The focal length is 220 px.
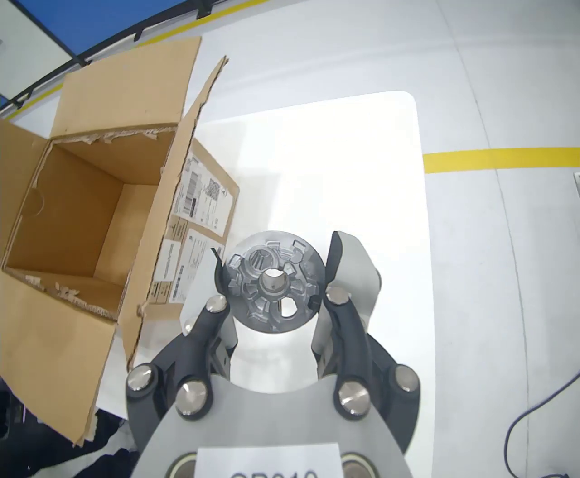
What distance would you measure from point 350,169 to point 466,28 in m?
1.61

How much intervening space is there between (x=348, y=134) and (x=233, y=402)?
1.306 ft

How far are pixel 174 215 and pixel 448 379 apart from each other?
0.97 meters

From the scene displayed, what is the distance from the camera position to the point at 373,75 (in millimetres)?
1138

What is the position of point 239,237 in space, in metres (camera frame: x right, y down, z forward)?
(-0.072, -0.009, 0.377)

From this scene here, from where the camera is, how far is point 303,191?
0.36 metres

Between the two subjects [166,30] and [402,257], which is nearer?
[402,257]

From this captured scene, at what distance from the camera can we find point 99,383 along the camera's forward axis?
202mm

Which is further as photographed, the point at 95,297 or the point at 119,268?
the point at 119,268

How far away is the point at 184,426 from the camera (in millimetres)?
58

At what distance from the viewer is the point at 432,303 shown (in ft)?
0.91

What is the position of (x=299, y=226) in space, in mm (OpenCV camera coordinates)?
(28, -26, 351)

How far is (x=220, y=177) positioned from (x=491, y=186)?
108.3 cm

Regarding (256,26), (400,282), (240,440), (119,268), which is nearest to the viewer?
(240,440)

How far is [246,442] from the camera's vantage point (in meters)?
0.06

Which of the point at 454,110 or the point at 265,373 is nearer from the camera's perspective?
the point at 265,373

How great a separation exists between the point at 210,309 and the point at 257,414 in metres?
0.04

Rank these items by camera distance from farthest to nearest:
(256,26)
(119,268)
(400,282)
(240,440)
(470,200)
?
(256,26) → (470,200) → (119,268) → (400,282) → (240,440)

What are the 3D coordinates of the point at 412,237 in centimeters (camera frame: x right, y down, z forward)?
(18.2, -0.8, 30.1)

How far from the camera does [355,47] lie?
121.9 cm

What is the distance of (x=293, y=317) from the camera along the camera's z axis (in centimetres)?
11.4

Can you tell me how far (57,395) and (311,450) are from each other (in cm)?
29.8

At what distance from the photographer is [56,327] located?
0.23m
